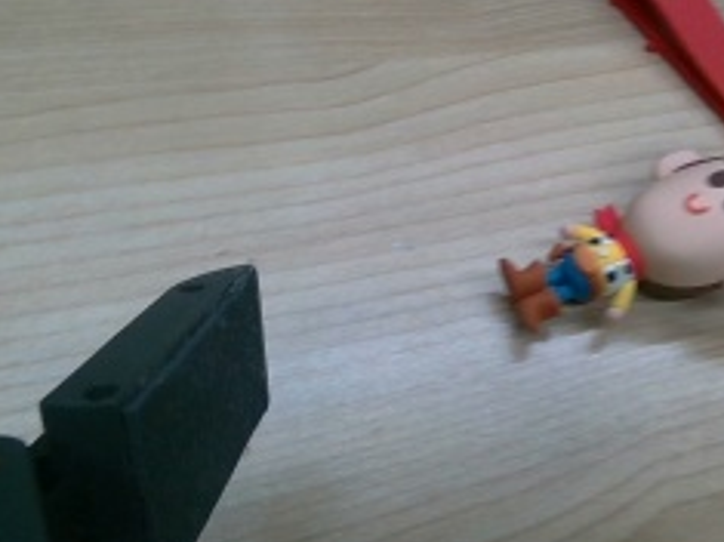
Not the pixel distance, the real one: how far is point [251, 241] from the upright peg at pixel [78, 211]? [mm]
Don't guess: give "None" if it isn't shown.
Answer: None
Give a pixel on a small cowboy-figure keychain, and its distance along the optical axis in mm. Don't guess: give "None" if it isn't shown.
Answer: [710, 214], 186 mm
I'd like the distance from the camera to point [522, 318]. [mm]
Answer: 209
